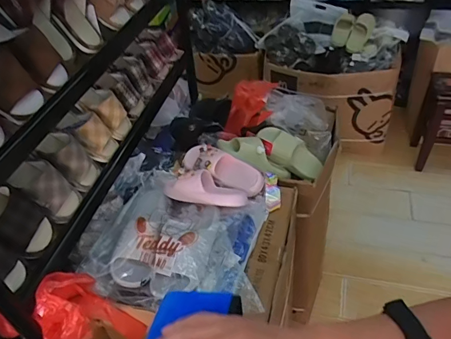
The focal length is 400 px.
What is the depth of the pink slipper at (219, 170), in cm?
107.4
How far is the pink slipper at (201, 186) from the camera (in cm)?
100.3
